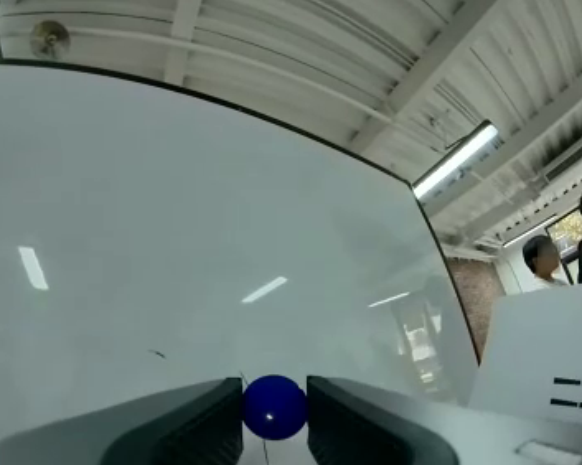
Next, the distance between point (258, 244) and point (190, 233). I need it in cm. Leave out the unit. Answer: 8.6
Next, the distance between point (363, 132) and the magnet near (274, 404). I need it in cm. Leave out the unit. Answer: 210.4
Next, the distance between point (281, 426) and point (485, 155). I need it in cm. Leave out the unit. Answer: 314.8
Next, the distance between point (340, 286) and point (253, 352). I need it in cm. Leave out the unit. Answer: 16.8
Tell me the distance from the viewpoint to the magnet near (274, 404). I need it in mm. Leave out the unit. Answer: 85
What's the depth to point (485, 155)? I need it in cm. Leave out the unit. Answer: 227.8
